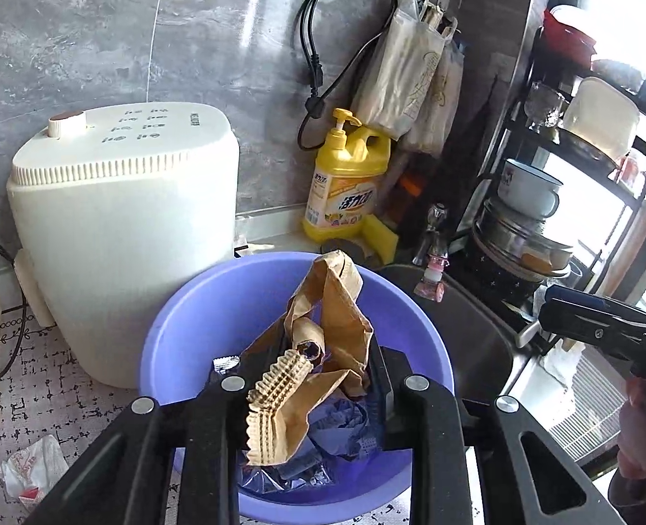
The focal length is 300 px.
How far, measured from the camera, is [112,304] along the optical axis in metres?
0.185

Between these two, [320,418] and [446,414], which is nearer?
[446,414]

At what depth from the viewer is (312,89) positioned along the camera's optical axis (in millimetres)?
398

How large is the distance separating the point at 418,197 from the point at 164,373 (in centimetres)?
57.9

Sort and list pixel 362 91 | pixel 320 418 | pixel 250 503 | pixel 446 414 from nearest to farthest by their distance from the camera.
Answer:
pixel 446 414
pixel 250 503
pixel 320 418
pixel 362 91

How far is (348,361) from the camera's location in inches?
3.79

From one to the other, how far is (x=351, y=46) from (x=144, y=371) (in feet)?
1.681

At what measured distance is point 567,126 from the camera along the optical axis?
14.89 inches

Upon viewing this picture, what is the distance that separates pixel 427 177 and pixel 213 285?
52.7cm

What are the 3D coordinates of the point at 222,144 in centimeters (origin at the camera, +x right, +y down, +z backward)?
(-7.0, -8.2, -19.1)

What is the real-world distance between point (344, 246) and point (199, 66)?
0.382 meters

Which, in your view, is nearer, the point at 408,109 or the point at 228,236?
the point at 228,236

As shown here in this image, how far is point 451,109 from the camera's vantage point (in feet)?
1.629

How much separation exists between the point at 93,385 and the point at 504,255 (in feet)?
2.121

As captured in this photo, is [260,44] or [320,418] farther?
[260,44]

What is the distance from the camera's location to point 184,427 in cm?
6.7

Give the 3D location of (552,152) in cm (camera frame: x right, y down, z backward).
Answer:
(40.2, -18.7, -39.1)

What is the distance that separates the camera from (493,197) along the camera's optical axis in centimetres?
53.6

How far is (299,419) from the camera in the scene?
0.281 ft

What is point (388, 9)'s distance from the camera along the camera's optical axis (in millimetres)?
381

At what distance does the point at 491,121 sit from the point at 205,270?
0.579m

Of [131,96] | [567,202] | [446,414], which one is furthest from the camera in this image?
[567,202]

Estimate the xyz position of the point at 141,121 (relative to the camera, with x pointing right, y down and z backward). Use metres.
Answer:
(-0.154, -0.118, -0.203)
